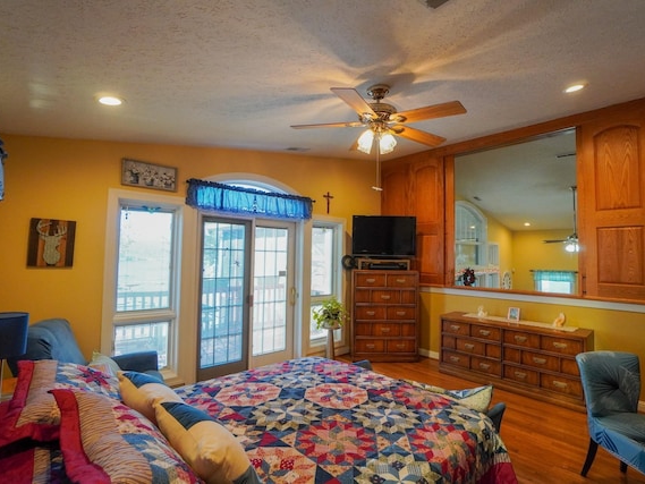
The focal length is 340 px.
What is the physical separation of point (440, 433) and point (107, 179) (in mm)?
3401

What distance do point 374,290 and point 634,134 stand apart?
315cm

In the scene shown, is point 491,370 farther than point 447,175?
No

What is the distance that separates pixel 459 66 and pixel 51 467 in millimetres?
2771

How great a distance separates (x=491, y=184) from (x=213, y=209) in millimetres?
4528

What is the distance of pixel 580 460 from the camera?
229cm

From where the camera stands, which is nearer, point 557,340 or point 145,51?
point 145,51

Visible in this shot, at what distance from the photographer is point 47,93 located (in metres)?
2.26

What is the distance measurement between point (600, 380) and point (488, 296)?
207cm

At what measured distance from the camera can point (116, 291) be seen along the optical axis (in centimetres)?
334

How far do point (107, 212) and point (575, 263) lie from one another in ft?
26.1

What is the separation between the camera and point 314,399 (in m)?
1.91

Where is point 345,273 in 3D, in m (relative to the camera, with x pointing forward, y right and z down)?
(4.91, 0.33, 0.46)

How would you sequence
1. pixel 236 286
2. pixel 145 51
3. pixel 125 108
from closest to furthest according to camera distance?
pixel 145 51 < pixel 125 108 < pixel 236 286

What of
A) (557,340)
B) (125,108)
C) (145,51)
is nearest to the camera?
(145,51)

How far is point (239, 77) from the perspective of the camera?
2.25m

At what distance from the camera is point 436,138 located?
2721mm

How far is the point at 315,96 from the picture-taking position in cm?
265

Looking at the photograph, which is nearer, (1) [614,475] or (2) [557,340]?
(1) [614,475]

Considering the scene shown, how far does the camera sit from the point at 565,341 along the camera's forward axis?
3175 millimetres

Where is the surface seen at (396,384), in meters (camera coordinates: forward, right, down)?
(2.14, 0.47, 0.90)

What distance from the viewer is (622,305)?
310 centimetres

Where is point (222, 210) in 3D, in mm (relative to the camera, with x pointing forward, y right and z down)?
(3844, -1103, -354)
